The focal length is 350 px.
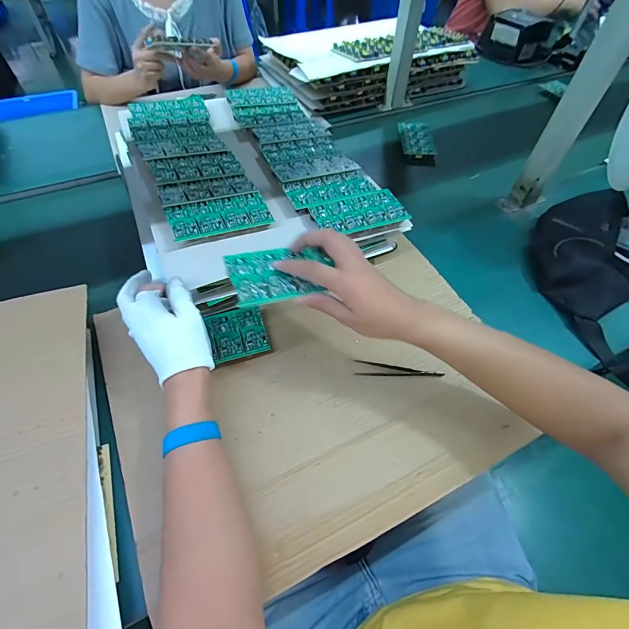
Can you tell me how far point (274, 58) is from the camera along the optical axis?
38.50 inches

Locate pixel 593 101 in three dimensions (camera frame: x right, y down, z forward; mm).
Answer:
(418, -319, 522)

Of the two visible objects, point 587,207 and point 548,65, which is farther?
point 548,65

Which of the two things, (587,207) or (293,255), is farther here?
(587,207)

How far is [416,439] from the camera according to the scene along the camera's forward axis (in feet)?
1.406

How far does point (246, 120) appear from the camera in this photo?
0.666 metres

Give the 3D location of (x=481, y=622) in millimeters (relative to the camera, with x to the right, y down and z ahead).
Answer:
(156, 287, 324)

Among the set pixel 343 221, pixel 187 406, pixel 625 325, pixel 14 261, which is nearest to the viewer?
pixel 187 406

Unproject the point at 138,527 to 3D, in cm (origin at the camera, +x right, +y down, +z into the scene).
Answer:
(-18.5, 22.3, 36.6)

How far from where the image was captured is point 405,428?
1.429 ft

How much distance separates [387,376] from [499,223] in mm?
396

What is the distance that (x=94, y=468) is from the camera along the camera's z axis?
373mm

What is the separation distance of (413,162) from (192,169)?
0.482 meters

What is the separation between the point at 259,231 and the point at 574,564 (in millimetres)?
1176

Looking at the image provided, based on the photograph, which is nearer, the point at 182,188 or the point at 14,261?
the point at 182,188

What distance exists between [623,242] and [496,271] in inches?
7.48

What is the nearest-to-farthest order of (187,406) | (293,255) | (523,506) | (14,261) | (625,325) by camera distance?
(187,406)
(293,255)
(625,325)
(14,261)
(523,506)

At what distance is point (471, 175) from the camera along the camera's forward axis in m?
0.788

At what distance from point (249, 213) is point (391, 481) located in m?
0.395

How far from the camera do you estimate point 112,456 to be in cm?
40.4

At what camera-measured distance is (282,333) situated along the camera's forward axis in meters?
0.492

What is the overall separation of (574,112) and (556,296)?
0.949 ft

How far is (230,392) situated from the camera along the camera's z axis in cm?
44.1
